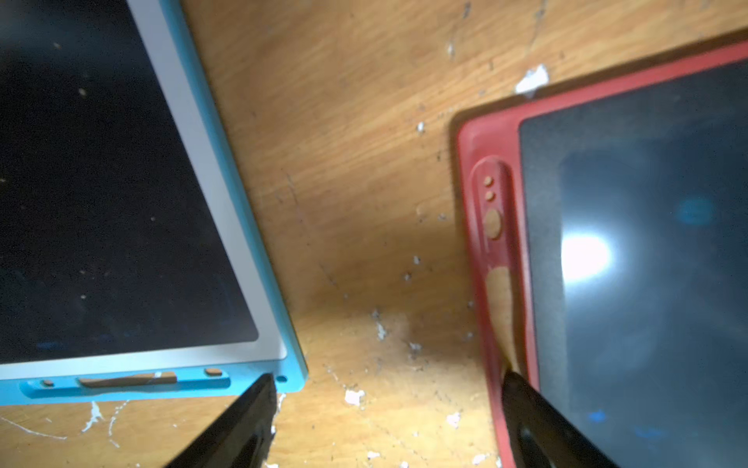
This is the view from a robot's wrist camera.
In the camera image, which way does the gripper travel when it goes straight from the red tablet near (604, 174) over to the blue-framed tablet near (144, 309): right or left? Left.
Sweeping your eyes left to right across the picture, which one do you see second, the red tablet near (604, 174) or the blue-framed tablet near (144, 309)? The red tablet.
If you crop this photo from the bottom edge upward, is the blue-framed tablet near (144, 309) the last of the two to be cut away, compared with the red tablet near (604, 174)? No.
